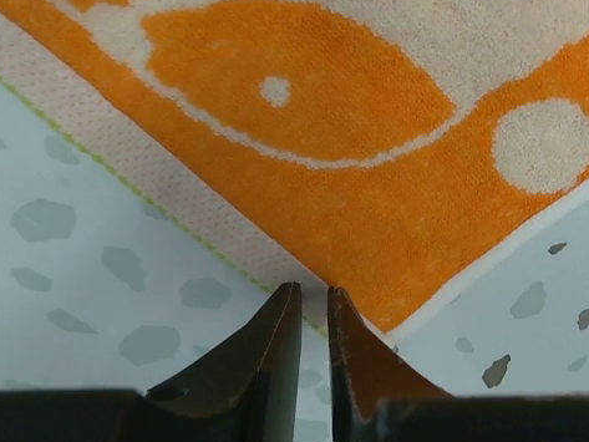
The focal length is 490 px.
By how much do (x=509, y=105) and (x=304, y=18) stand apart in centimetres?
6.3

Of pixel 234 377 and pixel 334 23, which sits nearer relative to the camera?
pixel 234 377

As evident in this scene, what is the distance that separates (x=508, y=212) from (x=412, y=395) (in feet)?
0.307

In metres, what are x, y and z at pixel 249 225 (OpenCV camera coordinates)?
(-0.013, 0.001, 0.147)

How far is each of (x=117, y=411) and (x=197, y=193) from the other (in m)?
0.110

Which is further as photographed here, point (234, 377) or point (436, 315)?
point (436, 315)

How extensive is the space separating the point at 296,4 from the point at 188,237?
0.237 ft

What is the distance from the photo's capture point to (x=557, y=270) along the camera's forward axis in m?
0.157

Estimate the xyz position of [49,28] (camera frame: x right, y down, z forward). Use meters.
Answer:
(-0.060, -0.047, 0.123)

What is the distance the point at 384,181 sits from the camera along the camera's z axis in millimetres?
141

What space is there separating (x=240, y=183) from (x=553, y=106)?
0.094m

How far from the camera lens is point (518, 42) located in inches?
4.98

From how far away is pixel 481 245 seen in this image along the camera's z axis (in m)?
0.151

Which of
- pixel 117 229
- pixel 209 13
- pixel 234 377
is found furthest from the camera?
pixel 117 229

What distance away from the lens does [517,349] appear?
17.0cm

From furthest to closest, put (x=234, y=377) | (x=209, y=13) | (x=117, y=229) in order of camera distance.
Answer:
(x=117, y=229)
(x=209, y=13)
(x=234, y=377)

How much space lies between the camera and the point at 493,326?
16.5 centimetres

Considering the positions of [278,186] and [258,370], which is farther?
[278,186]

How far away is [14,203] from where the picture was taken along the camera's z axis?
0.142 m

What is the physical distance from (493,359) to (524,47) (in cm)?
10.8

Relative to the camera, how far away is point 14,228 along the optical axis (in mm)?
145

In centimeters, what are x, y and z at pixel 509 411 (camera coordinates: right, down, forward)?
(1.5, 1.3, 3.2)

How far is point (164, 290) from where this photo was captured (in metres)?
0.155
